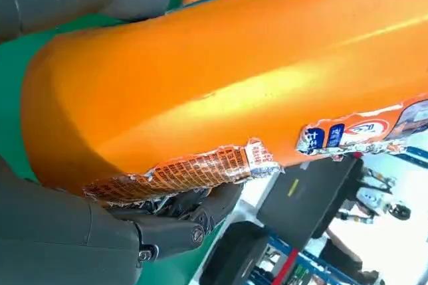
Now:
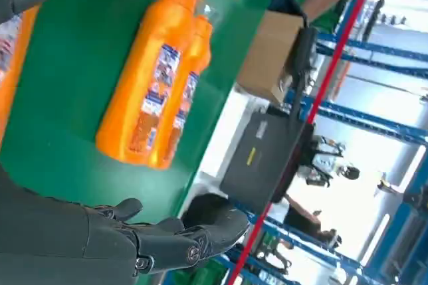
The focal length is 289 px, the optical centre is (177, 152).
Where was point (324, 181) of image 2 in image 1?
[368, 218]
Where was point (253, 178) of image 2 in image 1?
[294, 210]
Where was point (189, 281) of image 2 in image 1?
out of view
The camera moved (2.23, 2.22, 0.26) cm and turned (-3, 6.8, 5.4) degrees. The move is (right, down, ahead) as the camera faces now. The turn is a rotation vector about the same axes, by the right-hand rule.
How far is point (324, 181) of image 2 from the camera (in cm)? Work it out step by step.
In image 1: (368, 218)
Lens distortion: small
Without the rotation = (368, 218) rotated by (3, -6.8, -5.4) degrees = (325, 183)
Shift in y = 183 − 181 = 2 px, too small to triangulate
Estimated depth ≈ 354.8 cm
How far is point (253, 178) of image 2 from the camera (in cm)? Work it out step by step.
In image 1: (294, 210)
Lens distortion: small
Without the rotation = (294, 210) rotated by (3, -6.8, -5.4) degrees = (259, 183)
Shift in x = 259 − 253 = 6 px, too small to triangulate
Estimated depth ≈ 104.9 cm
